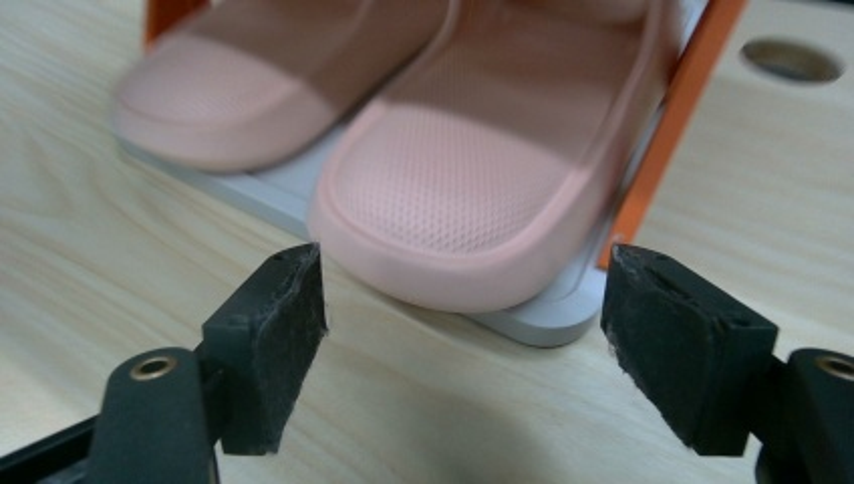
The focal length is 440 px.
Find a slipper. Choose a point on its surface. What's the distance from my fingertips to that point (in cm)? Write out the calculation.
Where the fingertips would meet: pixel (460, 267), depth ≈ 11.2 cm
Slipper: pixel (476, 166), depth ≈ 13.9 cm
Forward = object depth - fingertip depth = 13.9 - 11.2 = 2.7 cm
Right of the fingertips ≈ 0.7 cm
Down from the fingertips ≈ -3.0 cm
Straight-line distance = sqrt(forward^2 + right^2 + down^2) = sqrt(2.7^2 + 0.7^2 + (-3.0)^2) = 4.1 cm
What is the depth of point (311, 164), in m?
0.187
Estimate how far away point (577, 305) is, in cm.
13.8
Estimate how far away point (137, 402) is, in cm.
5.5
